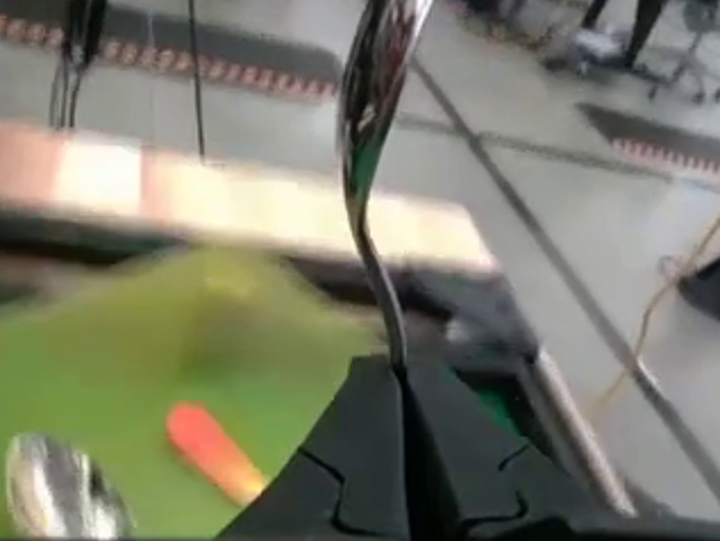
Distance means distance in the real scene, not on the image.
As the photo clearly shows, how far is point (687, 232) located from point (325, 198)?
110.88 inches

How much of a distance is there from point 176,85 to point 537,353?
2318mm

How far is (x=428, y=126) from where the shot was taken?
293.1cm

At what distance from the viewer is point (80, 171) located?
0.401 m

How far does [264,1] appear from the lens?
3.486 m

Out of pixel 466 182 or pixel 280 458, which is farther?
pixel 466 182

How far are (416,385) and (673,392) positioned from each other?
2.135 meters

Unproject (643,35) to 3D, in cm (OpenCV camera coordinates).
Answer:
(158.5, -132.3, 425.7)

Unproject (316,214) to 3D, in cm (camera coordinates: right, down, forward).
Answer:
(-2.7, -3.3, 44.0)

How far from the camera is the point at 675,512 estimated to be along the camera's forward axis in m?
1.659

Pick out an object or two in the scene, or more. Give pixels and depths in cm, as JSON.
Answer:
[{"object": "orange-red handle", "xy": [214, 451], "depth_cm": 27.6}, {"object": "plain metal spoon", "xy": [382, 60], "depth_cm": 10.3}]

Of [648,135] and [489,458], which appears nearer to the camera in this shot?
[489,458]

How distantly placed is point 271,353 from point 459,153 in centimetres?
260.8

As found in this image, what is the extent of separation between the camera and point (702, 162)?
12.233 feet

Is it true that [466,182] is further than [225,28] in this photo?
No

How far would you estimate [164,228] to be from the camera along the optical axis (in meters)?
0.363

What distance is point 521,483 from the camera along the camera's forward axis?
0.226 ft

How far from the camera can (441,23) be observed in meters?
4.217
